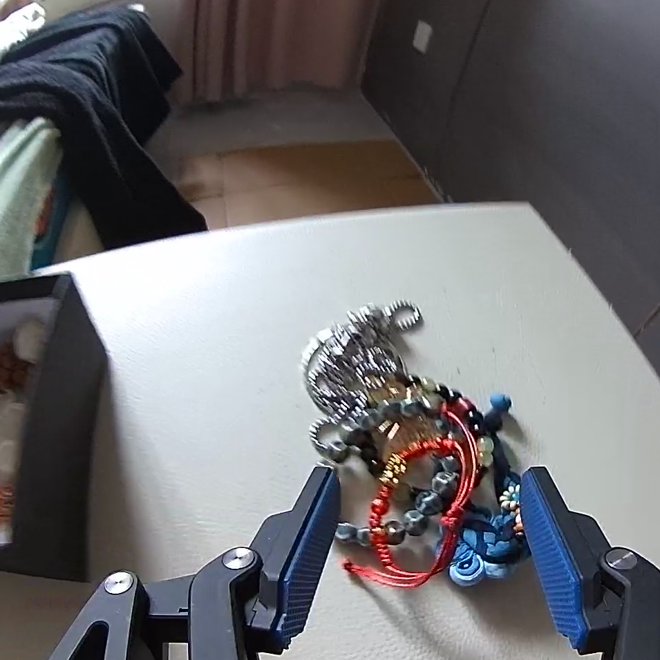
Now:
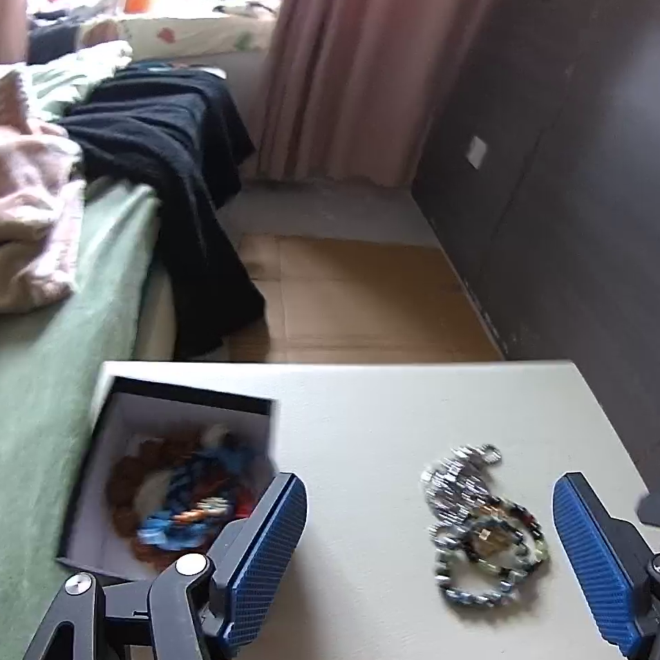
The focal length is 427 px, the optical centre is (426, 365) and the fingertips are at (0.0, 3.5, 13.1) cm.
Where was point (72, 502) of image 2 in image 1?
out of view
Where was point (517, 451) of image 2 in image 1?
[450, 309]
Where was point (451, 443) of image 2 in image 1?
[351, 304]
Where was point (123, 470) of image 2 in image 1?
out of view
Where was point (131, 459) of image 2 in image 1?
out of view
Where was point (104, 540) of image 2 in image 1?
out of view
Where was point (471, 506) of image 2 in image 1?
[371, 390]
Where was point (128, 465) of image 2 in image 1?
out of view
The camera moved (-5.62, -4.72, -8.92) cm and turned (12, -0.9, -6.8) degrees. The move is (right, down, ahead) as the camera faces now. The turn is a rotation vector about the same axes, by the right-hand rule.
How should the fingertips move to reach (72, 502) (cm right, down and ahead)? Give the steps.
Same point in image 1: out of view, so can't triangulate
Depth by eye ≈ 14.2 cm
Right of the camera ≈ -16.9 cm
Down from the camera ≈ 6.5 cm
From the fingertips = (right, down, depth) - fingertips = (-16.9, 6.5, 14.2) - (0.0, 3.5, 13.1) = (-16.9, 3.0, 1.1) cm
Is that point where the fingertips would close? no
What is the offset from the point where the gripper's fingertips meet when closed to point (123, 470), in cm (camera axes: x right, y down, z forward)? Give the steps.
Same point in image 1: out of view, so can't triangulate
Depth by eye ≈ 19.6 cm
Right of the camera ≈ -17.6 cm
Down from the camera ≈ 6.1 cm
From the fingertips = (right, down, depth) - fingertips = (-17.6, 6.1, 19.6) - (0.0, 3.5, 13.1) = (-17.6, 2.6, 6.5) cm
Is that point where the fingertips would close? no
